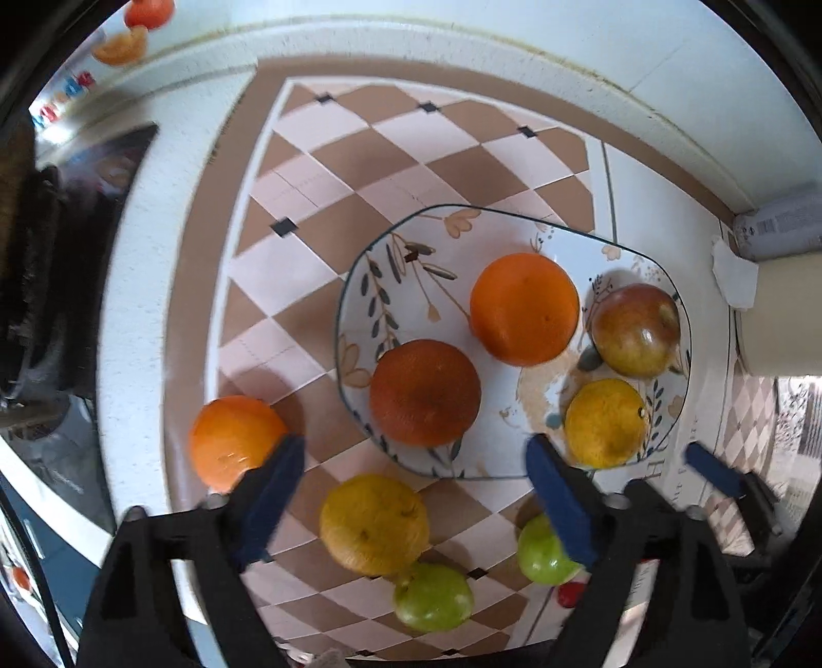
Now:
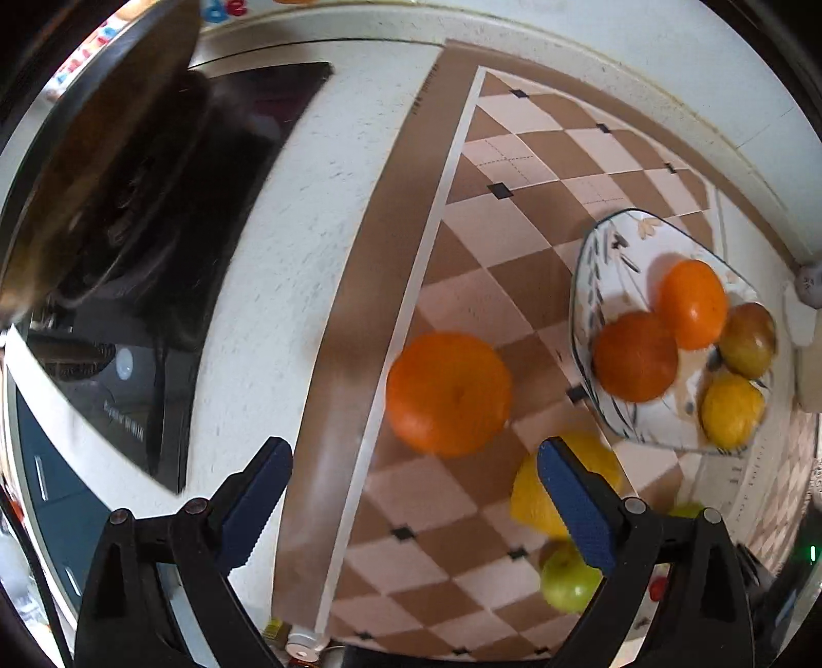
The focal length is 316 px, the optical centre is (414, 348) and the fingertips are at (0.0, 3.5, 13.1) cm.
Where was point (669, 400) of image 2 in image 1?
[518, 418]
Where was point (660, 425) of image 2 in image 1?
[496, 452]
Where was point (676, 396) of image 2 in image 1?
[528, 412]
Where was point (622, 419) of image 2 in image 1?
[434, 455]
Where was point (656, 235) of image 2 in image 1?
[475, 228]
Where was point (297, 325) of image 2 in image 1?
[146, 394]
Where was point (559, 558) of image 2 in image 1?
[401, 583]
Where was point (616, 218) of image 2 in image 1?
[402, 226]
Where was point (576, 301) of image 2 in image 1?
[341, 342]
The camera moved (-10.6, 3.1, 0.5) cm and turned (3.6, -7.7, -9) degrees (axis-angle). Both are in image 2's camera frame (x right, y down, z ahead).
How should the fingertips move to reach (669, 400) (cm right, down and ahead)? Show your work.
In image 1: (518, 418)
Lens distortion: too large to triangulate
Depth ~ 17.4 cm
Right of the camera ~ 18.8 cm
Down from the camera ~ 3.8 cm
Offset = (right, down, depth) - fingertips = (18.8, 3.8, 17.4) - (0.0, 3.5, 13.1) = (18.8, 0.3, 4.3) cm
Between the fingers? no
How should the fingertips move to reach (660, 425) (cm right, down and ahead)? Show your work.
In image 1: (496, 452)
Lens distortion: too large to triangulate
Depth ~ 16.7 cm
Right of the camera ~ 17.4 cm
Down from the camera ~ 5.4 cm
Offset = (right, down, depth) - fingertips = (17.4, 5.4, 16.7) - (0.0, 3.5, 13.1) = (17.4, 1.9, 3.6) cm
Between the fingers? no
